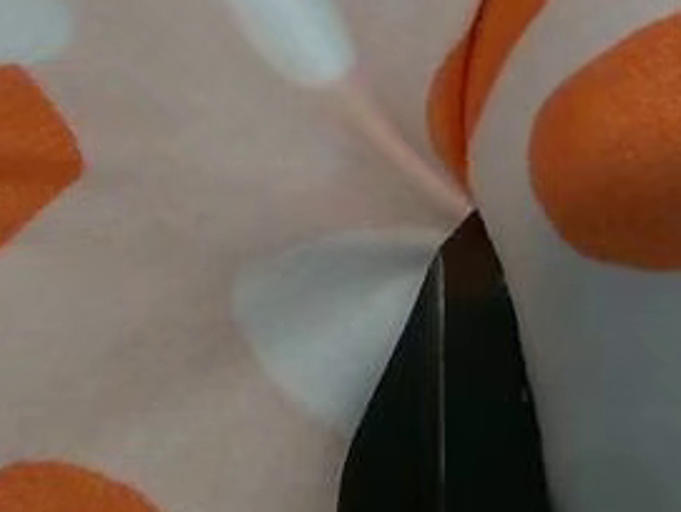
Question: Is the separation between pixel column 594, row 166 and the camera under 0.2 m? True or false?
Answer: true

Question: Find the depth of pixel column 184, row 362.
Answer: 0.102 m

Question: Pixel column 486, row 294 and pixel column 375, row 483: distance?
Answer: 0.020 m

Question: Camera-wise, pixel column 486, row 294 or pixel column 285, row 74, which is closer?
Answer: pixel column 486, row 294

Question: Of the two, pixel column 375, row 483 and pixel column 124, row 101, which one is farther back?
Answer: pixel column 124, row 101

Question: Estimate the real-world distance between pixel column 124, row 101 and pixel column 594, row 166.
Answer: 0.059 m

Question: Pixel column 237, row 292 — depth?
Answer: 0.103 m

